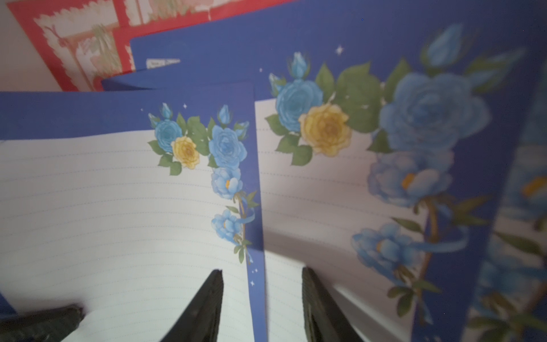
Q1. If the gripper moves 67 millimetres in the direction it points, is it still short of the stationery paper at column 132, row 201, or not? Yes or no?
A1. no

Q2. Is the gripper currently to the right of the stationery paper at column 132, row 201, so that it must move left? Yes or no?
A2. yes

